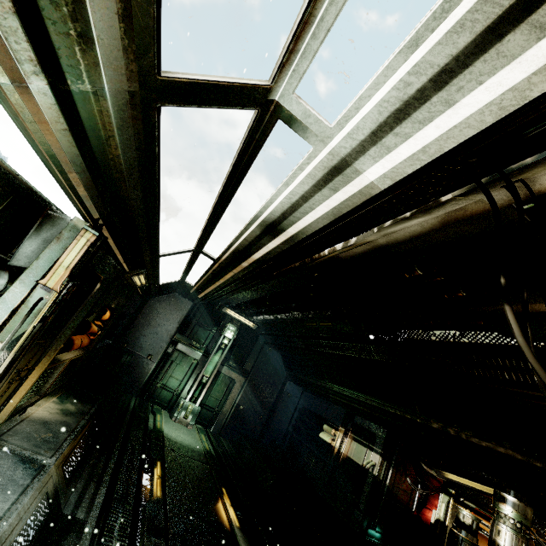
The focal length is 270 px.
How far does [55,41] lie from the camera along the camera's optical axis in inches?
40.3

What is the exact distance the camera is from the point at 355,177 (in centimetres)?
187

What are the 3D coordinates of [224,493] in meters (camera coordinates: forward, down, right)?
(6.41, 5.18, -1.13)

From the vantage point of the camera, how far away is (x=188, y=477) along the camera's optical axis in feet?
20.9

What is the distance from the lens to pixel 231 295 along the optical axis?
9.56 meters

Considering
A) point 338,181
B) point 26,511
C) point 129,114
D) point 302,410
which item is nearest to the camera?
point 129,114

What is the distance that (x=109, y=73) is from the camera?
120cm

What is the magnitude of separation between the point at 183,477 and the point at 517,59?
320 inches

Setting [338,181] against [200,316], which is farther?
[200,316]

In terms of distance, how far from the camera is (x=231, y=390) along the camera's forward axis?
11.5 metres

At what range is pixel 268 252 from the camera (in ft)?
11.7

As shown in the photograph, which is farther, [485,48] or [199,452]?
[199,452]

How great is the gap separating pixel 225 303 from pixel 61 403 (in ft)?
23.2

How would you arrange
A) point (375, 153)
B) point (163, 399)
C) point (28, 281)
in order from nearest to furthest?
1. point (375, 153)
2. point (28, 281)
3. point (163, 399)

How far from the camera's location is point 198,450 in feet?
27.4

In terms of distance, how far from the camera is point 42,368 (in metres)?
3.67

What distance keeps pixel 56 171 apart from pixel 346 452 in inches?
402

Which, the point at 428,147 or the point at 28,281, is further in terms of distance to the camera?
the point at 28,281

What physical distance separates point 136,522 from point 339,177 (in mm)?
5511

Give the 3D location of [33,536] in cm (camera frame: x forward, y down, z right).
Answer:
(294, 283, -257)

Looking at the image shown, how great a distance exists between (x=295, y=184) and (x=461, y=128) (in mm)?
1148

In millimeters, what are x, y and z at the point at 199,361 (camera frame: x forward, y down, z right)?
(11242, 3636, -3039)

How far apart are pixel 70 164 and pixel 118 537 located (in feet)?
15.6
